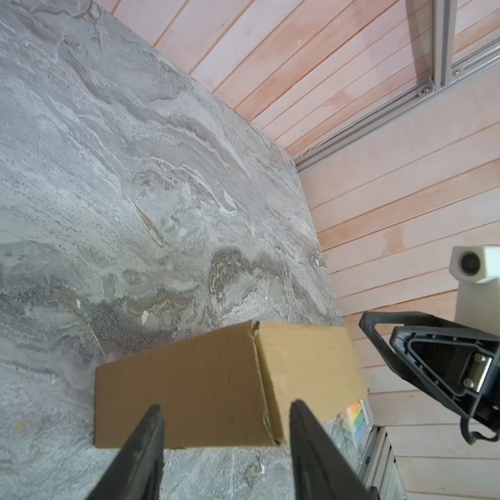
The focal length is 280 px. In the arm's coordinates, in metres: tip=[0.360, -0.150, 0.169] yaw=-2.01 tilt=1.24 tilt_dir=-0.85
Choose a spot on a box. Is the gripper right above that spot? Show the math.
Box: pixel (202, 389)
Where the gripper would land: (47, 433)
Gap right in the image ≈ 0.025 m
Gap up in the image ≈ 0.015 m
Image right, in the arm's axes = (cos(yaw), sin(yaw)) = (cos(-2.01), sin(-2.01)) = (-0.425, -0.905)
Image up, in the arm's axes = (-sin(yaw), cos(yaw)) = (0.905, -0.425)
Move = gap right * image right + gap up * image up = 0.025 * (-0.425, -0.905) + 0.015 * (0.905, -0.425) = (0.003, -0.029) m
New position = tip + move = (0.360, -0.150) + (0.003, -0.029) = (0.363, -0.179) m
Length of the move = sqrt(0.003^2 + (-0.029)^2) = 0.029 m
Lined up (within 0.02 m)? 0.029 >= 0.02, so no
